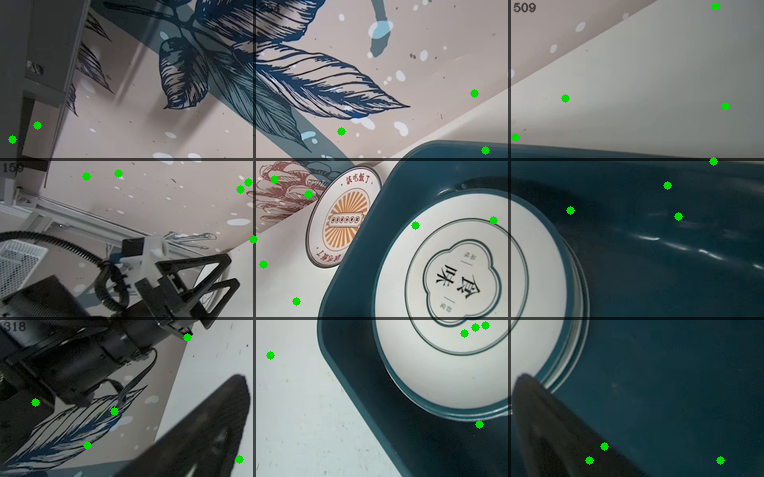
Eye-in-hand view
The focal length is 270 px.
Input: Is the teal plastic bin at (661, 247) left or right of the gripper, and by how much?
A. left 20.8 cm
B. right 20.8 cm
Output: B
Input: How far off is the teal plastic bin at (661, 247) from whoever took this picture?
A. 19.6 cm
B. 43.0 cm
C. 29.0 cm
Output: A
